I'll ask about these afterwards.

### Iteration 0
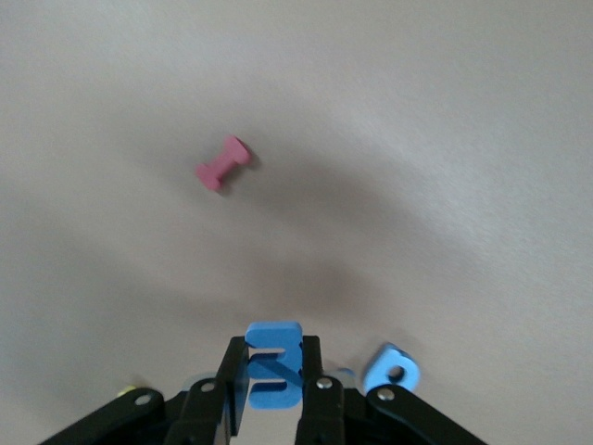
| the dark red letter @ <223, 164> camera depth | 20 cm |
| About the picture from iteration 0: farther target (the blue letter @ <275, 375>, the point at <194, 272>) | the point at <194, 272> |

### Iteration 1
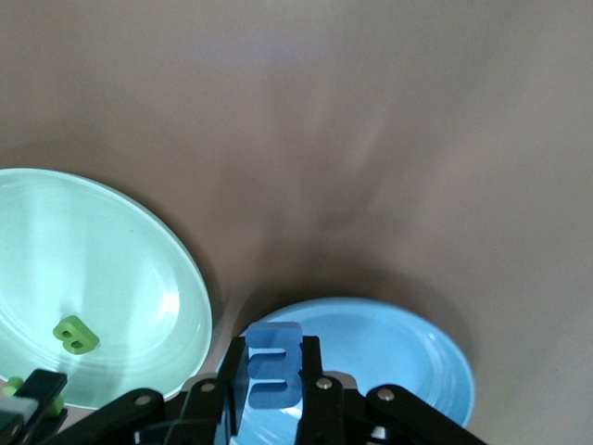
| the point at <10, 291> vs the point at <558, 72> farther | the point at <10, 291> |
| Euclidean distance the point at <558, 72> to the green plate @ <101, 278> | 32 cm |
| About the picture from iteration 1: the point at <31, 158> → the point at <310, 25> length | 19 cm |
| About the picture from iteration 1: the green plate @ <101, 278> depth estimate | 26 cm |
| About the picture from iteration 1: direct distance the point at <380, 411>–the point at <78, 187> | 22 cm |
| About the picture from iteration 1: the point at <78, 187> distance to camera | 22 cm |
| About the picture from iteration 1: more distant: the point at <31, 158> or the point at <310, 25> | the point at <31, 158> |
